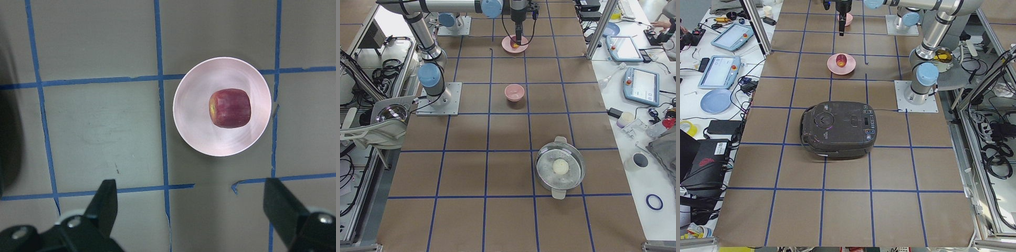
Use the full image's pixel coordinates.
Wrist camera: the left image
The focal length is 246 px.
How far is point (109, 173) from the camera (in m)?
0.52
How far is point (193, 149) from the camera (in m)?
0.52
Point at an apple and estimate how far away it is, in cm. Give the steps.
Location: (230, 108)
Endpoints: (209, 108), (250, 108)
Span in the image = 250 − 209 = 41 px
Real span ≈ 7.5 cm
Depth = focal length × real span ÷ span in the image = 246 × 7.5 ÷ 41 = 45.0 cm
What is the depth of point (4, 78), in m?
0.47
